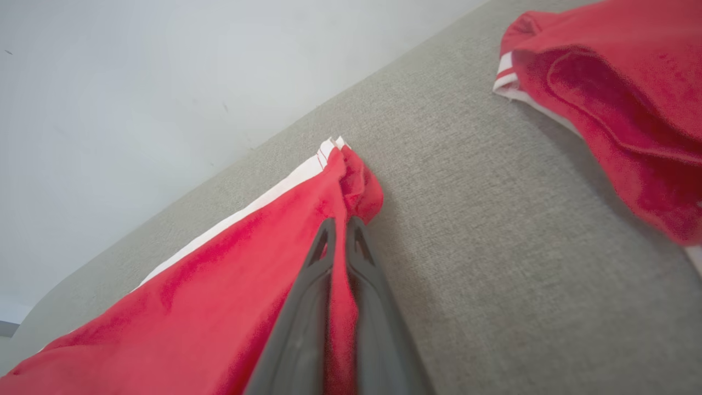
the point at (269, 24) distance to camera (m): 0.348
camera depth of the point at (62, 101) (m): 0.378
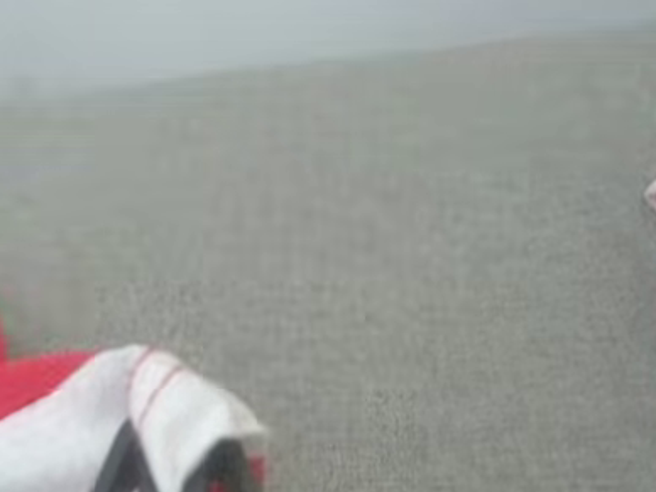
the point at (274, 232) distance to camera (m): 0.251
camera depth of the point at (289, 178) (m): 0.272
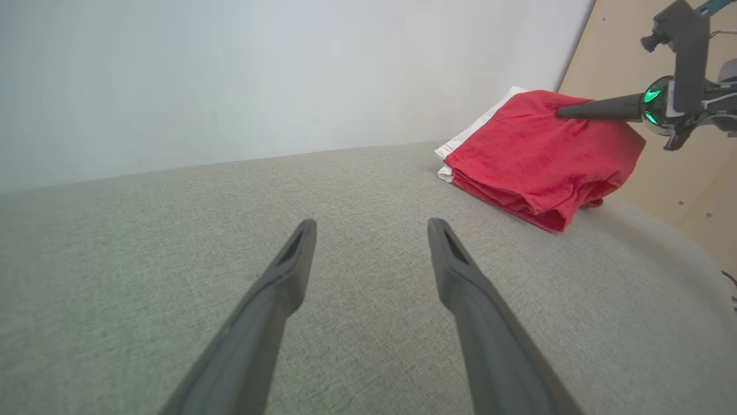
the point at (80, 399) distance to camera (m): 0.094
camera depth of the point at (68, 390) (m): 0.095
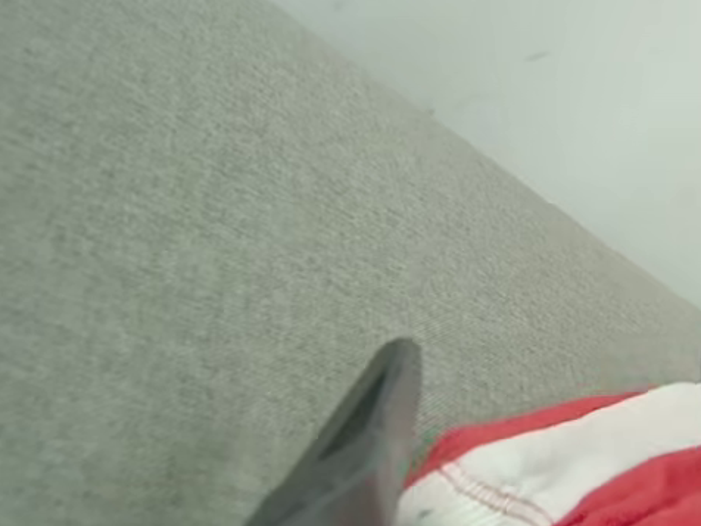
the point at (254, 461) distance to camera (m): 0.123
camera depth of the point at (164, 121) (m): 0.164
